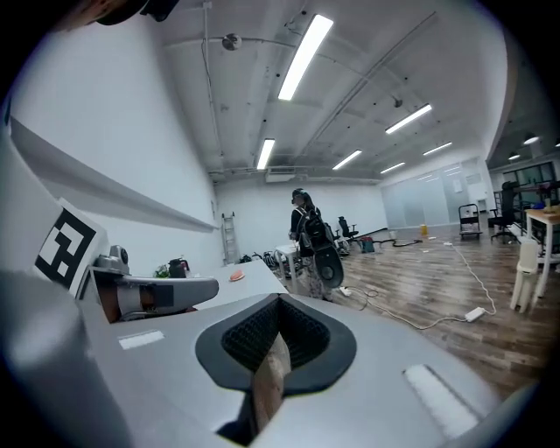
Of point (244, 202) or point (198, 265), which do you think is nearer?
point (198, 265)

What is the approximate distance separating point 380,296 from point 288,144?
12.682ft

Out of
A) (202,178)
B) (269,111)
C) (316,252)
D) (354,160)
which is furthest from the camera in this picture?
(354,160)

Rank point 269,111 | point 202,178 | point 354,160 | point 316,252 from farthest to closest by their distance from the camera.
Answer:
point 354,160
point 202,178
point 269,111
point 316,252

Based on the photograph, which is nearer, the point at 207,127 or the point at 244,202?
the point at 207,127

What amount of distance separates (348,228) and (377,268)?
9.825 feet

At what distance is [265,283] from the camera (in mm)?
798

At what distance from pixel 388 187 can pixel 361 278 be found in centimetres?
589.5

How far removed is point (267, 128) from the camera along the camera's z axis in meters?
2.566

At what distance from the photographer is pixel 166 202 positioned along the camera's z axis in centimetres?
102.7

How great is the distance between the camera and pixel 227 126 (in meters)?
2.120

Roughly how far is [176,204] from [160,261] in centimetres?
62.9

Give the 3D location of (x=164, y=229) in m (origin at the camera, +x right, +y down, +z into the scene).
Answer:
(-1.222, 0.030, 1.145)

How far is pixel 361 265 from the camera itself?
8.156 ft

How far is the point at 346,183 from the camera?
5532mm

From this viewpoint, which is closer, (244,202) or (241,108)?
(241,108)

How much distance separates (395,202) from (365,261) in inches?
180.68

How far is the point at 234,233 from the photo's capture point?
13.146ft

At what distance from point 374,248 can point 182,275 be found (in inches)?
171.17

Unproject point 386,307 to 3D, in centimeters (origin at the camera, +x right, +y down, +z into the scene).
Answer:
(117.4, 89.9, 111.3)

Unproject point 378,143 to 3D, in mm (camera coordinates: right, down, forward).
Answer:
(3611, -3071, 3796)

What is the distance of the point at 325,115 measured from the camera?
2.361 metres

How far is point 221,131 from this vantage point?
7.262ft
